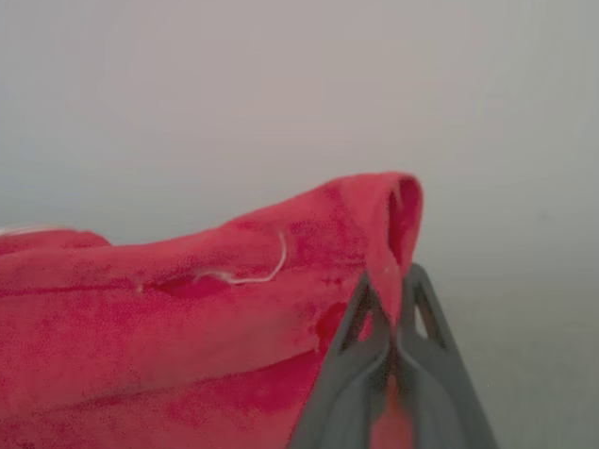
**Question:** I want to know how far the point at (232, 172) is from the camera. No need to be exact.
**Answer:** 39 centimeters from the camera.

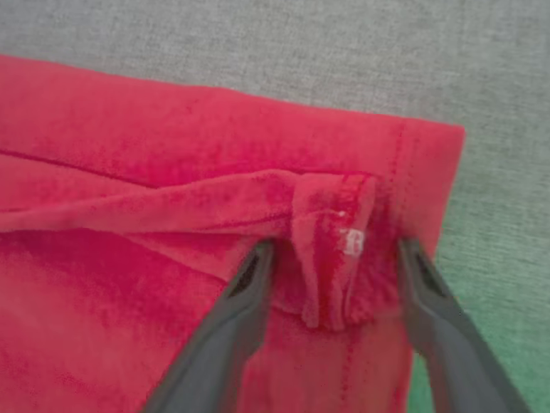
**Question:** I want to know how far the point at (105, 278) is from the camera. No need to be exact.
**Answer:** 12 centimeters from the camera.

